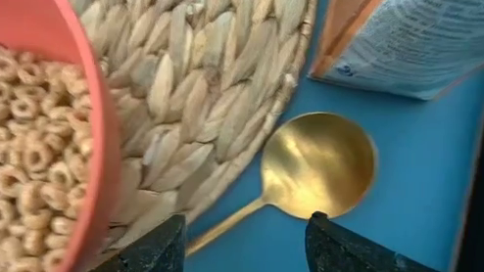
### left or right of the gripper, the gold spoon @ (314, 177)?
right

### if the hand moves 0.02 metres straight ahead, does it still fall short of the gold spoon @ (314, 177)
yes

